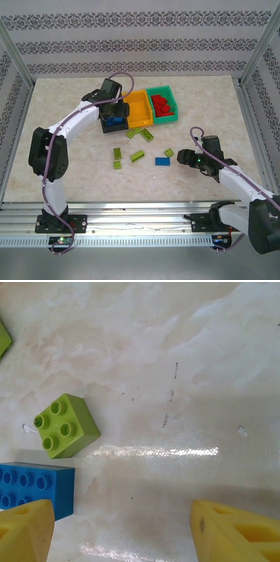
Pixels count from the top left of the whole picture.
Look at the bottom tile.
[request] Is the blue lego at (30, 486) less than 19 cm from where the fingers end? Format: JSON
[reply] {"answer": true}
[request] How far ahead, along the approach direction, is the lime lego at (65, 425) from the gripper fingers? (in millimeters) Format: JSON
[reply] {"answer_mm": 58}
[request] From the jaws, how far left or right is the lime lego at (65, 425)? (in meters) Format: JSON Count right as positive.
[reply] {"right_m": -0.034}
